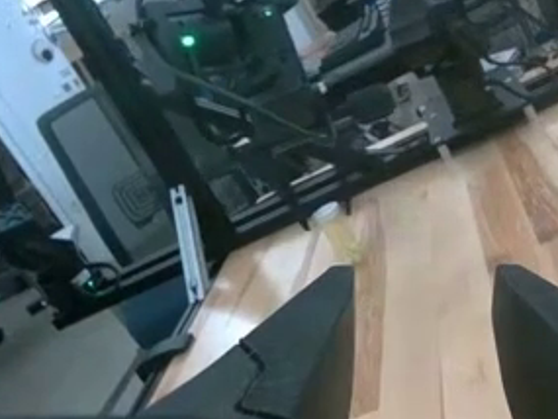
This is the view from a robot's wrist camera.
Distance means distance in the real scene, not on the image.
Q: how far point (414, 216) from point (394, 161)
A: about 6.1 in
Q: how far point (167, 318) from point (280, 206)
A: about 7.9 in
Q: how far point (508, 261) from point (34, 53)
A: about 171.5 in
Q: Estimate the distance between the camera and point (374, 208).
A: about 28.0 in
